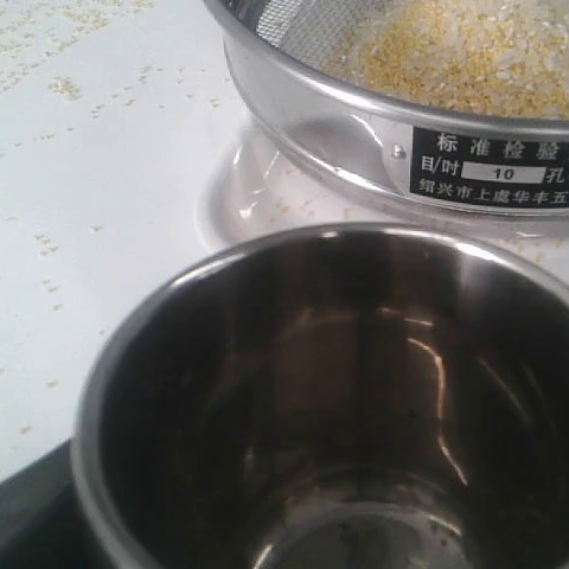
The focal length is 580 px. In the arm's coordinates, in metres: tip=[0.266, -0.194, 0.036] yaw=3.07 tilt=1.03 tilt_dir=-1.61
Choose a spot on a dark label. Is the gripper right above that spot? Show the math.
Dark label: at (472, 171)
Going straight down, the gripper lands at: (363, 422)
Offset right in the image ≈ 0.029 m
Offset up in the image ≈ 0.060 m
Image right, in the arm's axes = (cos(yaw), sin(yaw)) = (cos(3.07), sin(3.07)) = (-0.997, 0.072)
Image up, in the arm's axes = (-sin(yaw), cos(yaw)) = (-0.072, -0.997)
Move = offset right · image right + offset up · image up = 0.029 · (-0.997, 0.072) + 0.060 · (-0.072, -0.997) = (-0.033, -0.058) m
Target = tip + move = (0.266, -0.194) + (-0.033, -0.058) = (0.233, -0.252) m
Distance to move = √((-0.033)² + (-0.058)²) = 0.067 m
Lined up (within 0.02 m)? 0.067 ≥ 0.02, so no
